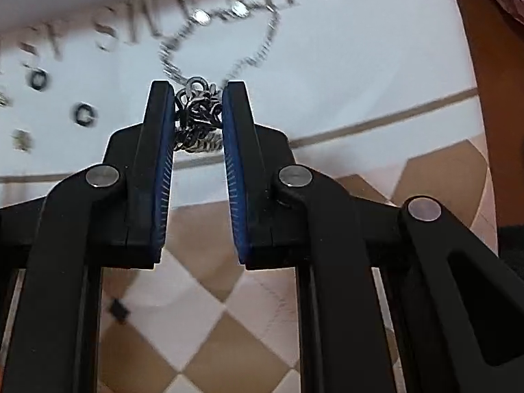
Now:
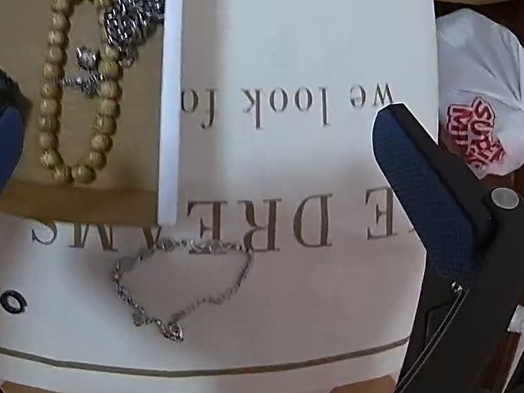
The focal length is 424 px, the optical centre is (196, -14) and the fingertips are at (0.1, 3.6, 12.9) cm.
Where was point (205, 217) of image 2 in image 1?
out of view
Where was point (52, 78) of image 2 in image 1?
out of view
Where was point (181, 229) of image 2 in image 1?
[210, 0]
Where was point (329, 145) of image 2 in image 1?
out of view
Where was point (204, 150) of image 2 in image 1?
out of view
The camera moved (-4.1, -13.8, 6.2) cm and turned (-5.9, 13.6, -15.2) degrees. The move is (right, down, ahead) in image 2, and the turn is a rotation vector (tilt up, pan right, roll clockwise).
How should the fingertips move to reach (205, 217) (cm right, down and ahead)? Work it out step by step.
In image 1: out of view, so can't triangulate
Estimated depth ≈ 18.2 cm
Right of the camera ≈ 0.4 cm
Down from the camera ≈ 11.1 cm
From the fingertips = (right, down, depth) - fingertips = (0.4, 11.1, 18.2) - (0.1, 3.6, 12.9) = (0.3, 7.5, 5.3) cm
Between the fingers? no
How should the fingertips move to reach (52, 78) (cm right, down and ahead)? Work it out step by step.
In image 1: out of view, so can't triangulate
Estimated depth ≈ 19.6 cm
Right of the camera ≈ -7.1 cm
Down from the camera ≈ 4.5 cm
From the fingertips = (right, down, depth) - fingertips = (-7.1, 4.5, 19.6) - (0.1, 3.6, 12.9) = (-7.2, 0.9, 6.7) cm
Between the fingers? no
